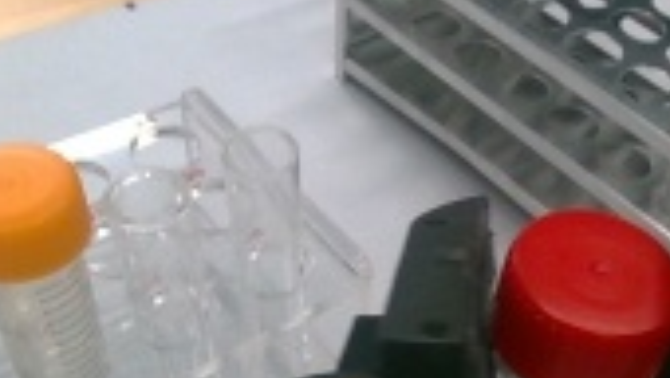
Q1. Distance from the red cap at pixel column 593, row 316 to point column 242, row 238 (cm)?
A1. 12.7

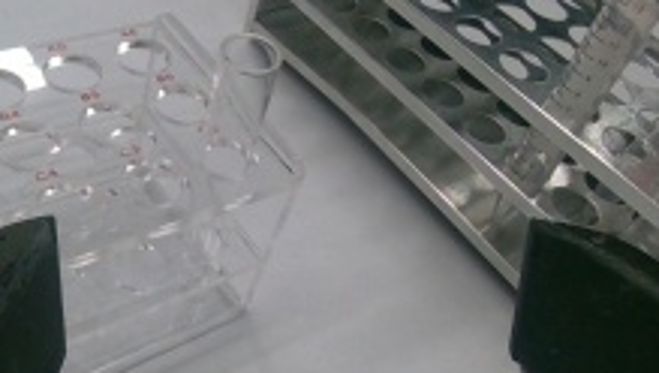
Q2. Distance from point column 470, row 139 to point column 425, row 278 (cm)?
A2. 5.8

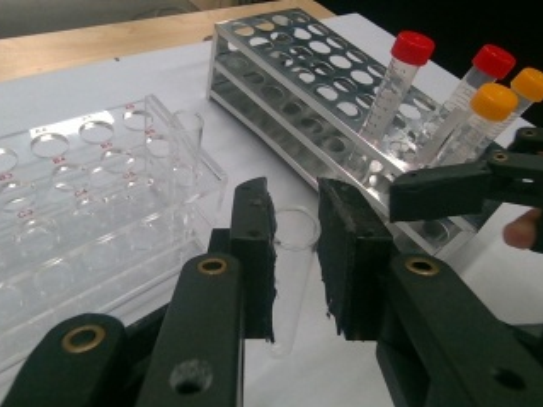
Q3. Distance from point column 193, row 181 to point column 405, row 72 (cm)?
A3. 13.6

